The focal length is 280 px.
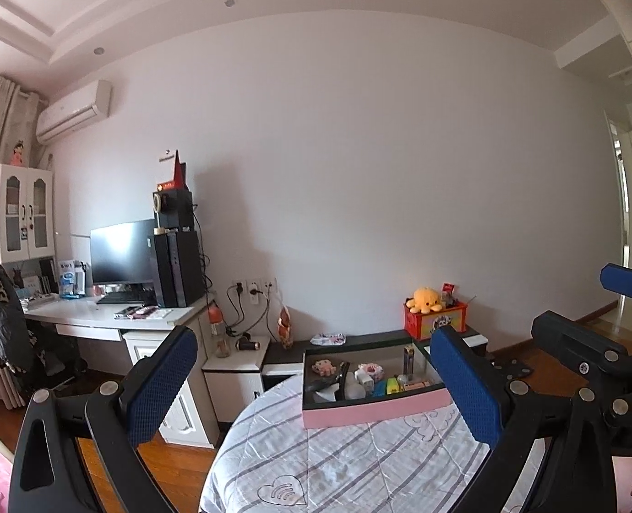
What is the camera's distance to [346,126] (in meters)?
1.52

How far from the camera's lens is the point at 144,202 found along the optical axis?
1.53 m

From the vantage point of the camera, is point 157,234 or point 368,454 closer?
point 368,454

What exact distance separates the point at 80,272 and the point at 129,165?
34.16 inches

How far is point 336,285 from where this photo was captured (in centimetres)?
159.5

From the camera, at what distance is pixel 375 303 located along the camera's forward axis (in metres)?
1.61

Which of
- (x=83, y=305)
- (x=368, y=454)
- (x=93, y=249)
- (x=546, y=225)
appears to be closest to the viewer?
(x=368, y=454)

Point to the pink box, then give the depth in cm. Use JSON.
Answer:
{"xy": [375, 412], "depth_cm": 44.5}

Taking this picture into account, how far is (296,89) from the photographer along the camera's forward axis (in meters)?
1.50

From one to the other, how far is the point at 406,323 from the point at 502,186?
1.13 m

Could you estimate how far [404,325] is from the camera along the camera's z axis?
5.320ft

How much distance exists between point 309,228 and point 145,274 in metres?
0.99

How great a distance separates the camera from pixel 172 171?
1262 mm

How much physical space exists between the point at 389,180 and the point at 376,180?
0.256ft

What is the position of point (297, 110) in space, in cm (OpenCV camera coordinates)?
(-10.8, -86.5, 150.9)

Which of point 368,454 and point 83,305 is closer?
point 368,454

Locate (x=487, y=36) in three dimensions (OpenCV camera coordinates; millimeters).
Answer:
(1429, -1780, 1443)

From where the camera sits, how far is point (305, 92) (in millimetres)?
1500
